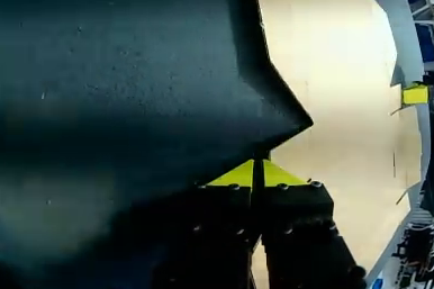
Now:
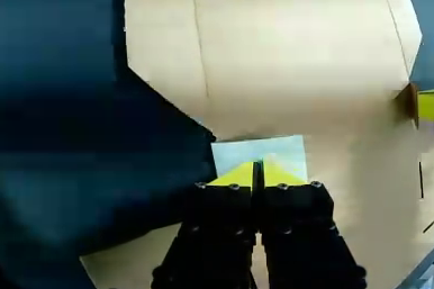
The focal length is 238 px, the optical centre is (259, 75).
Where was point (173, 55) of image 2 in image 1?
[287, 63]
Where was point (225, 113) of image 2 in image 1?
[313, 109]
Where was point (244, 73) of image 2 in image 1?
[320, 79]
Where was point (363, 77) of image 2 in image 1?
[368, 83]
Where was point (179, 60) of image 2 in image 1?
[290, 67]
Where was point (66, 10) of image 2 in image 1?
[184, 2]
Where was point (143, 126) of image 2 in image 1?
[267, 124]
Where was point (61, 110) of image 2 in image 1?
[191, 116]
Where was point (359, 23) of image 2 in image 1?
[364, 43]
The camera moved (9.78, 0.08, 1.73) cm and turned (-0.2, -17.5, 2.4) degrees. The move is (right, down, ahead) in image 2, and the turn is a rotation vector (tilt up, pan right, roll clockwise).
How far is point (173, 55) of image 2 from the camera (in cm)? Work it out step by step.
Match in image 1: (287, 63)
Lens distortion: small
Corrected for the turn = (287, 63) rotated by (0.2, 17.5, -2.4) degrees = (365, 58)
Disparity in x = 365 - 173 = 192 px
Pixels from centre = 365 - 259 = 106 px
Depth = (focal length · move right - pixels from centre · move ahead) / disparity = (238 · 9.78 - 106 · 1.73) / 192 = (2327.64 - 183.38) / 192 = 2144.26 / 192 = 11.2 cm
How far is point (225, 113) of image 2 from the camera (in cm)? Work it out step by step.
Match in image 1: (313, 109)
Lens distortion: small
Corrected for the turn = (313, 109) rotated by (0.2, 17.5, -2.4) degrees = (400, 108)
Disparity in x = 400 - 225 = 175 px
Pixels from centre = 400 - 259 = 141 px
Depth = (focal length · move right - pixels from centre · move ahead) / disparity = (238 · 9.78 - 141 · 1.73) / 175 = (2327.64 - 243.93) / 175 = 2083.71 / 175 = 11.9 cm
